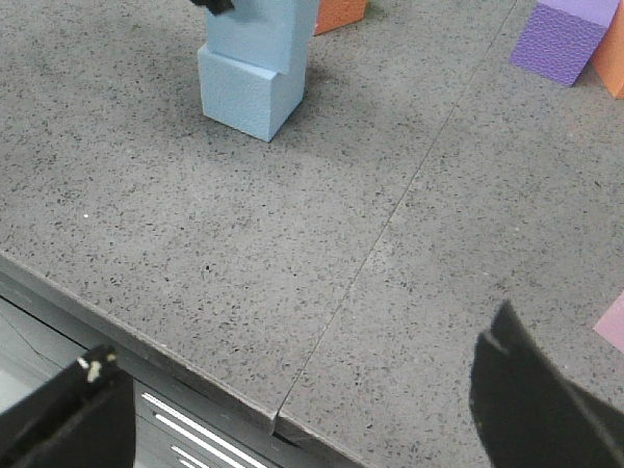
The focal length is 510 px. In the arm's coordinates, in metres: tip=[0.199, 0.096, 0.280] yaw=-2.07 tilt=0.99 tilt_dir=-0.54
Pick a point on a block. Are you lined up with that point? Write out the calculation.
Block: pixel (565, 30)
Where the gripper would land if lowered straight down: below the image
Offset right in the image ≈ 0.235 m
Offset up in the image ≈ 0.347 m
Image right, in the arm's axes = (cos(yaw), sin(yaw)) = (cos(-2.07), sin(-2.07)) = (-0.479, -0.878)
Image up, in the arm's axes = (-sin(yaw), cos(yaw)) = (0.878, -0.479)
Move = offset right * image right + offset up * image up = 0.235 * (-0.479, -0.878) + 0.347 * (0.878, -0.479) = (0.192, -0.373) m
Target = tip + move = (0.199, 0.096) + (0.192, -0.373) = (0.391, -0.277) m
Length of the move = sqrt(0.192^2 + (-0.373)^2) = 0.420 m
Lined up (within 0.02 m)? 0.420 >= 0.02, so no
